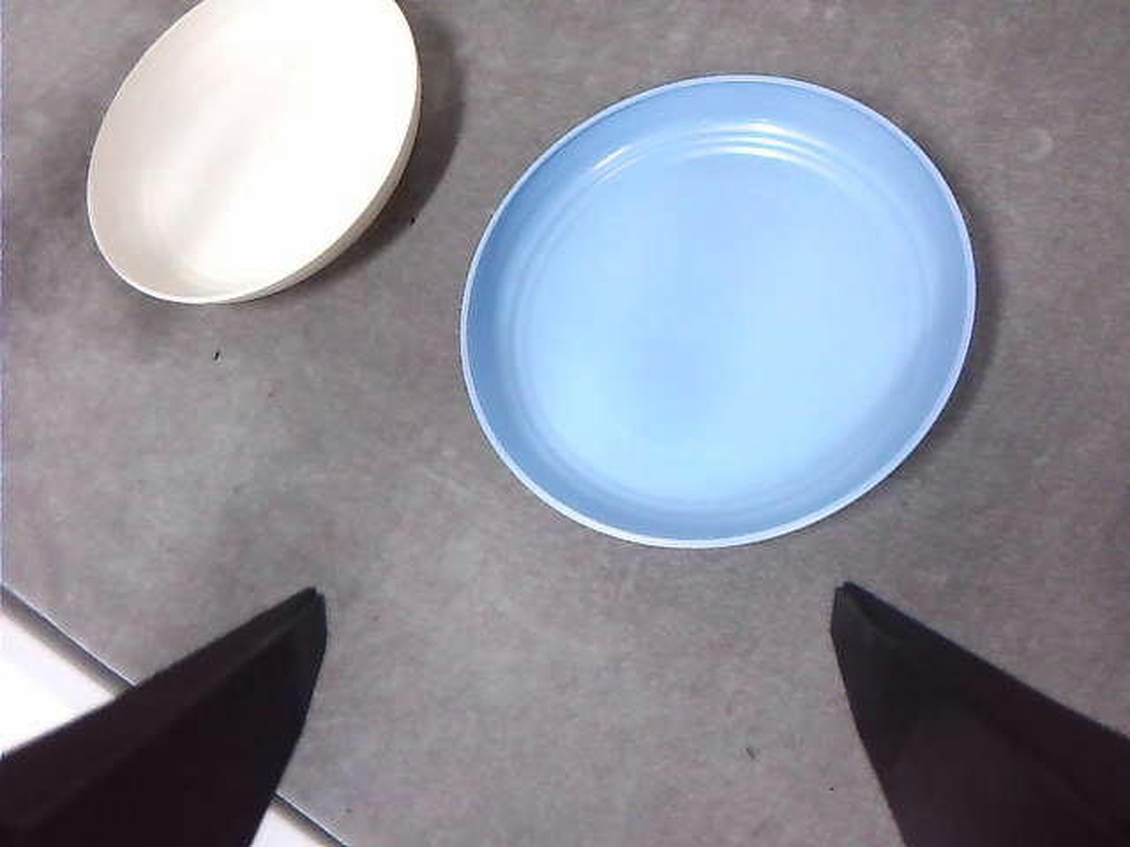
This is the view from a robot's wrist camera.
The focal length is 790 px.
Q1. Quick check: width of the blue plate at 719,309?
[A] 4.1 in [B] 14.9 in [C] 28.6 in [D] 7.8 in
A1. D

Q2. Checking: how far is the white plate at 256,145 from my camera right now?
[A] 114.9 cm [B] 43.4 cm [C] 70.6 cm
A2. B

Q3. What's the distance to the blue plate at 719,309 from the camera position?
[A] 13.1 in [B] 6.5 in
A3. A

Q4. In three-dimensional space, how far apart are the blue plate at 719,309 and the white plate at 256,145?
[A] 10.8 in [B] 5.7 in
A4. A

